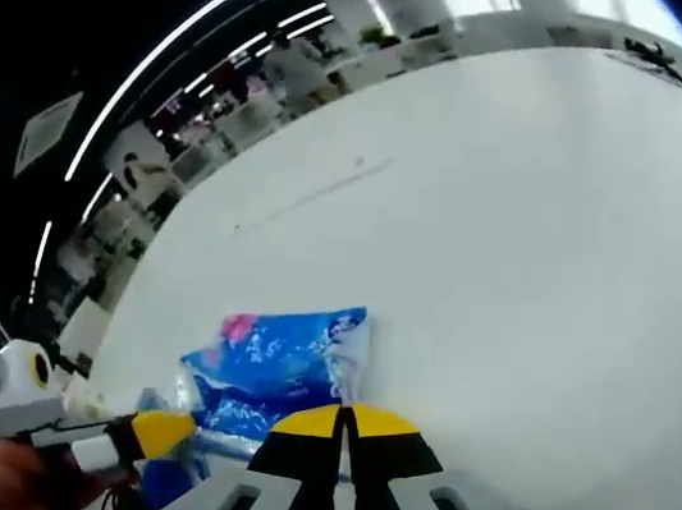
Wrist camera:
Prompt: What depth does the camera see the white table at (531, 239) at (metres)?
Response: 0.151

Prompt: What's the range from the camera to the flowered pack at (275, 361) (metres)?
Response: 0.152

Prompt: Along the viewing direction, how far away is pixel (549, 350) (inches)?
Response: 4.0

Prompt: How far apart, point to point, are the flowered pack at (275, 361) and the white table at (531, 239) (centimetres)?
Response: 18.7

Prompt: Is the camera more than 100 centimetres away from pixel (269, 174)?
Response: No

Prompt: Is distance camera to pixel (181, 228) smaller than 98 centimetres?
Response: Yes

